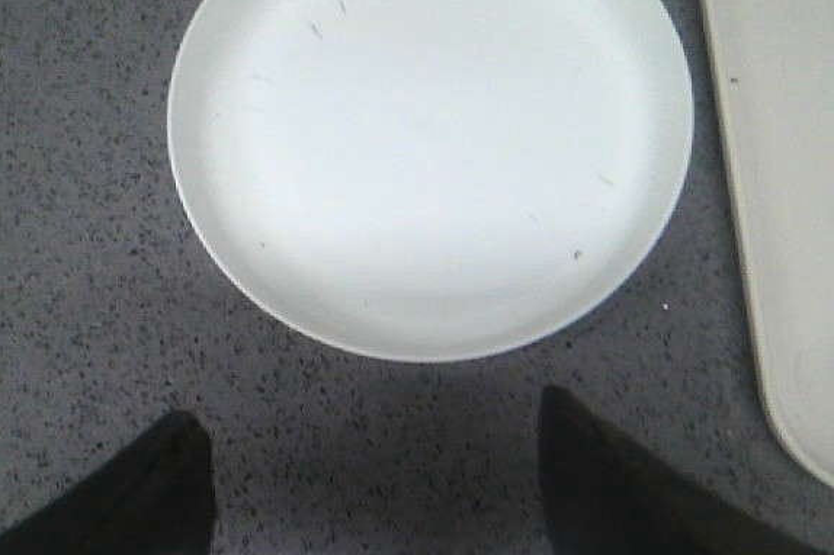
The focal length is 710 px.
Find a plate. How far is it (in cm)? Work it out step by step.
Location: (430, 148)
Edge pixels: (172, 168), (686, 168)
Span in pixels = 686 − 172 = 514 px
Physical span ≈ 17.3 cm
Distance from the camera = focal length × physical span / span in pixels = 710 × 17.3 / 514 = 23.9 cm
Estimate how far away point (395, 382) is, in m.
0.243
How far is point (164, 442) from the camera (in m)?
0.103
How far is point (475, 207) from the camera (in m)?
0.255
